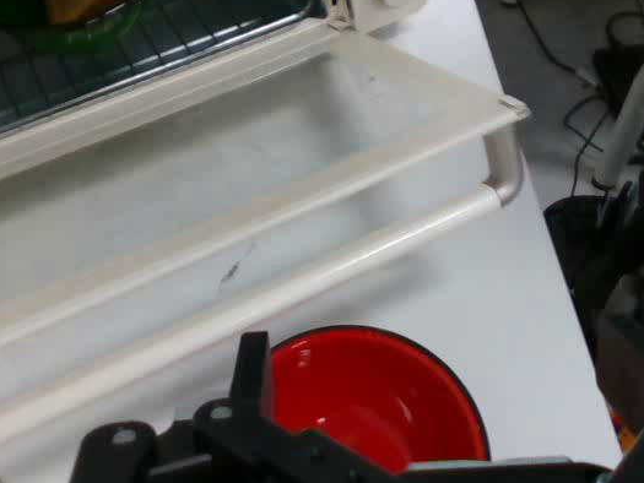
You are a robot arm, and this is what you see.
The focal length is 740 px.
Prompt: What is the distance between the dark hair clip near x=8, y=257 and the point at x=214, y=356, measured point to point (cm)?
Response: not found

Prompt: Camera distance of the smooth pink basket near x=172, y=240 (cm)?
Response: not in this picture

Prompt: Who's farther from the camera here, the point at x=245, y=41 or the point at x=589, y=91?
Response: the point at x=589, y=91

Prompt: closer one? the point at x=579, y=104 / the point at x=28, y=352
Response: the point at x=28, y=352

